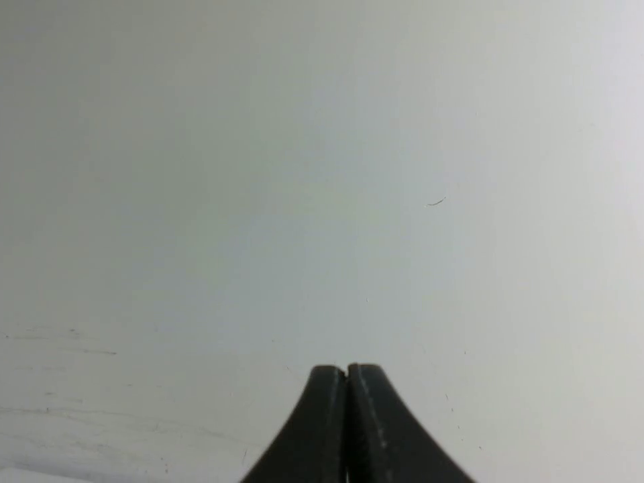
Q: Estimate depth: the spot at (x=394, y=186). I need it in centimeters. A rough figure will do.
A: It's about 45 centimeters away.
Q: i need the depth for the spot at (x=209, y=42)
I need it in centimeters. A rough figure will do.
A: The depth is 44 centimeters.
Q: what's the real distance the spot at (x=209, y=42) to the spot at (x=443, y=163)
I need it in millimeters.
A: Straight line: 191 millimeters.
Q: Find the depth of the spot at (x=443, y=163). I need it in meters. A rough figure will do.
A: Estimated at 0.45 meters.
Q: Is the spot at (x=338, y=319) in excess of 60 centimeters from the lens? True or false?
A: False
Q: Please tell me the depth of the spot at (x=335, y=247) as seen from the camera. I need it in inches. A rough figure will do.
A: It's roughly 18 inches from the lens.
